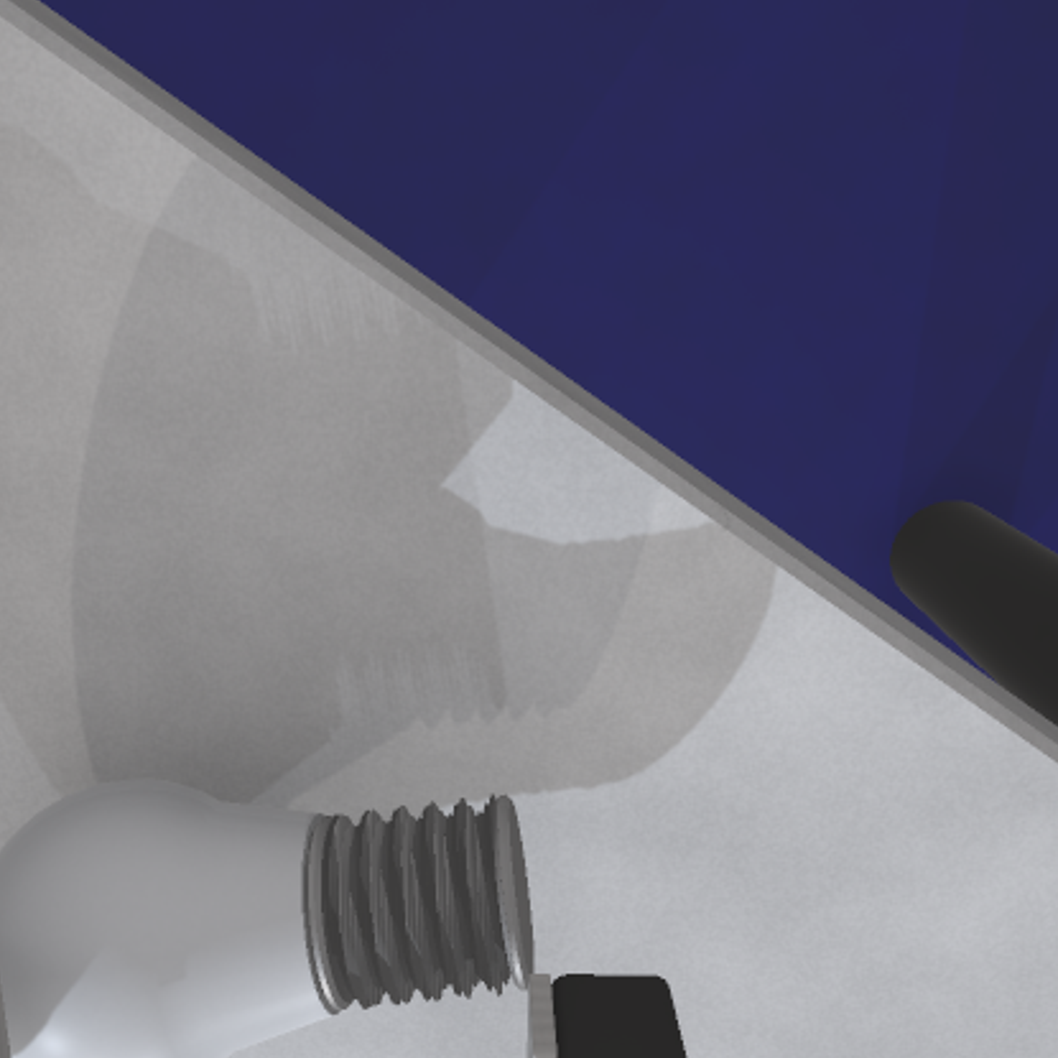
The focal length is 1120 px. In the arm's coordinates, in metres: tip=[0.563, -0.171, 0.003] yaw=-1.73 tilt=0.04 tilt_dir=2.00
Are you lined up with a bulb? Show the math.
Bulb: at (230, 926)
Spot straight below the gripper: (281, 974)
Gap right in the picture ≈ -0.006 m
Gap up in the picture ≈ 0.006 m
Picture right, in the arm's axes = (cos(yaw), sin(yaw)) = (cos(-1.73), sin(-1.73)) = (-0.159, -0.987)
Picture up, in the arm's axes = (-sin(yaw), cos(yaw)) = (0.987, -0.159)
Move = gap right × picture right + gap up × picture up = -0.006 × (-0.159, -0.987) + 0.006 × (0.987, -0.159) = (0.007, 0.005) m
Target = tip + move = (0.563, -0.171) + (0.007, 0.005) = (0.570, -0.166) m
Length of the move = √(0.007² + 0.005²) = 0.009 m
Lined up (within 0.02 m)? 0.009 < 0.02, so yes
